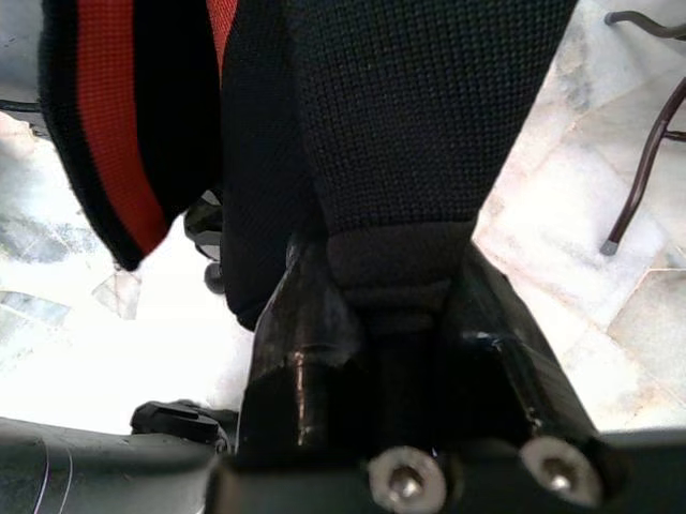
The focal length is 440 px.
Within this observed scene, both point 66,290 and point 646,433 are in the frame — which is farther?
point 66,290

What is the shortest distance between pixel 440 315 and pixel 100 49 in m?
0.091

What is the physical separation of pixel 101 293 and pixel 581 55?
1.145m

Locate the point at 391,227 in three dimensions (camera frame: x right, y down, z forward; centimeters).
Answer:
(0.7, -0.3, 6.3)

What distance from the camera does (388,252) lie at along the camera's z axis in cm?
6.3

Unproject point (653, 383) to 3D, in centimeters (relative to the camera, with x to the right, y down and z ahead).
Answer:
(50.9, 22.4, 70.3)

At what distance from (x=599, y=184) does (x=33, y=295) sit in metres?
1.136

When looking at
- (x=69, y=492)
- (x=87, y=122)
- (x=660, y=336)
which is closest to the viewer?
(x=87, y=122)

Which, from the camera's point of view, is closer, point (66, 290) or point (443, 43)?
point (443, 43)

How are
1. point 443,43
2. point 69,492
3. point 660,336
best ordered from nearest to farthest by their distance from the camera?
point 443,43, point 69,492, point 660,336

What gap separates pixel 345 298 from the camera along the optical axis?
0.208 feet

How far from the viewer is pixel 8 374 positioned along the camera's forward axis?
2.569 feet

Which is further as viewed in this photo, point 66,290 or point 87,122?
point 66,290

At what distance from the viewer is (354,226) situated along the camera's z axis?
0.209 ft

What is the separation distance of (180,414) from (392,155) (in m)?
0.416

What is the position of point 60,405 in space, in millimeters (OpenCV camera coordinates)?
(-511, 285, 773)

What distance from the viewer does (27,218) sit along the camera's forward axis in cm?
92.4

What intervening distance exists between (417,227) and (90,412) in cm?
89.1

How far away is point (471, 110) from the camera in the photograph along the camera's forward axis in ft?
0.193

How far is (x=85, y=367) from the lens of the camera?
0.792 metres

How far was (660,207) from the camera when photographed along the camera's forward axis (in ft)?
2.682

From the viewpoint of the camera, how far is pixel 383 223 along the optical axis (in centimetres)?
6.3

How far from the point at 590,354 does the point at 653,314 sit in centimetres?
14.1
